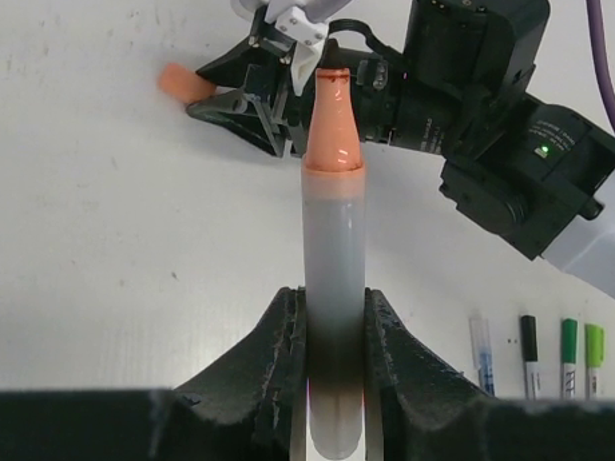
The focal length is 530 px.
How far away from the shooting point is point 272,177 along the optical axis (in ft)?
1.384

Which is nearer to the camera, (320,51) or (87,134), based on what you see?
(320,51)

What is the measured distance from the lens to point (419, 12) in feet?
0.888

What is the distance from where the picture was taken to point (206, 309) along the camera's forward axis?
382 mm

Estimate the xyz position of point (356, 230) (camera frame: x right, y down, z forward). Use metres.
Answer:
(0.011, 0.000, 0.115)

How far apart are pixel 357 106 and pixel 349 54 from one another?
0.035m

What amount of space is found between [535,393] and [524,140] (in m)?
0.260

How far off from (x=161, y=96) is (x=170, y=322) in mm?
171

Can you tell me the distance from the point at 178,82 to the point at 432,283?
263 mm

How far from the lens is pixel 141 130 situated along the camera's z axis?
0.396 metres

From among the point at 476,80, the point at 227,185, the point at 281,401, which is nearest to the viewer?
the point at 281,401

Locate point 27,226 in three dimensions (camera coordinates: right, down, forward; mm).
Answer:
(-185, -3, 356)

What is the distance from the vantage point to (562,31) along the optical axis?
580mm

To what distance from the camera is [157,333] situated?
36.7 centimetres

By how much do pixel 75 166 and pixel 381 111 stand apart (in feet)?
0.708

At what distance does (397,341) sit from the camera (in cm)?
10.1

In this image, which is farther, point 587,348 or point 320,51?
point 587,348

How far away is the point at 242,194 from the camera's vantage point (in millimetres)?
411

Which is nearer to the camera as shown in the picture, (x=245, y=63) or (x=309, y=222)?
(x=309, y=222)

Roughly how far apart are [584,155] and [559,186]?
3.1 cm

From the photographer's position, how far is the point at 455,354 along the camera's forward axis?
1.447ft

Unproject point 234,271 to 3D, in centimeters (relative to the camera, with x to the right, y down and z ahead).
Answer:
(-5.4, 3.1, 39.5)

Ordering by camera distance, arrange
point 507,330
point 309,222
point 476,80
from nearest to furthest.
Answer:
point 309,222, point 476,80, point 507,330
